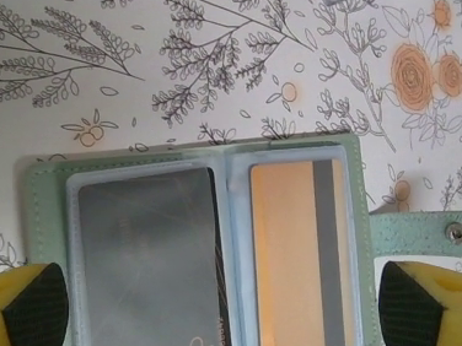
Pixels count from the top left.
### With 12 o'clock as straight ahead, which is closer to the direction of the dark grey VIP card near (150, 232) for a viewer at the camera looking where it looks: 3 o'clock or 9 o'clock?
9 o'clock

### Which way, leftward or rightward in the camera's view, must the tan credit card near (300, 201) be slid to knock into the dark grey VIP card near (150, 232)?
leftward

